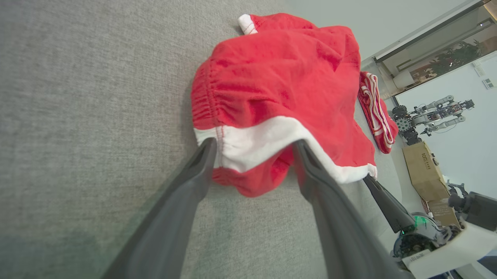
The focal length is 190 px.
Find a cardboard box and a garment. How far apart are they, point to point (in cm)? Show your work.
Cardboard box: pixel (425, 173), depth ≈ 209.7 cm
Garment: pixel (275, 87), depth ≈ 12.1 cm
Difference in the image plane ≈ 208.6 cm
Depth difference = 209.7 - 12.1 = 197.6 cm
Straight-line distance = √(difference in the image plane² + depth difference²) = √(208.6² + 197.6²) = 287.3 cm
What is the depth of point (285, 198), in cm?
16.0
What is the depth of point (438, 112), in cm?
258.7
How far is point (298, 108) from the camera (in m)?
0.133
